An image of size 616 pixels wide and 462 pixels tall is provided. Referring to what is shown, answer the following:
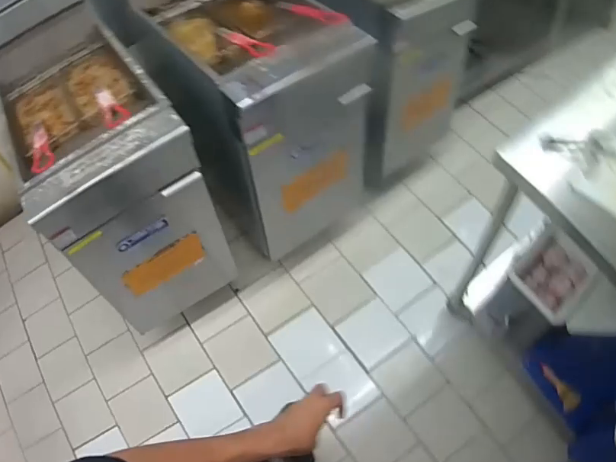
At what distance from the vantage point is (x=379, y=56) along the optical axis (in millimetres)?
1143

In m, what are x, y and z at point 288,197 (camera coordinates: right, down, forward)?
(-0.054, -0.094, 1.311)

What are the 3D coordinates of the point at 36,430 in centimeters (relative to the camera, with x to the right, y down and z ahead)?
(-90.5, 67.8, 129.1)

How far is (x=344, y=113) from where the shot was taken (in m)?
1.199

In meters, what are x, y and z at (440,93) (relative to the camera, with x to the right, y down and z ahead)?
(0.447, -0.452, 1.471)

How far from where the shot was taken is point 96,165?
34.10 inches

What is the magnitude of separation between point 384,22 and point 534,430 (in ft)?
3.973

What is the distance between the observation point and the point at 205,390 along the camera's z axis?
1.396 m

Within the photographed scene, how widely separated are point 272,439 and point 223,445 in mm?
69

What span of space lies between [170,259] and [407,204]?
2.961 ft

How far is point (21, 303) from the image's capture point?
1548 millimetres

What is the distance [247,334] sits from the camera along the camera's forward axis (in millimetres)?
1493

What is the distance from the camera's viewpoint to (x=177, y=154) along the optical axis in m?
0.975

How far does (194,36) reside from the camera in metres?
1.180

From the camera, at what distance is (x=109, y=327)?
1.528 meters
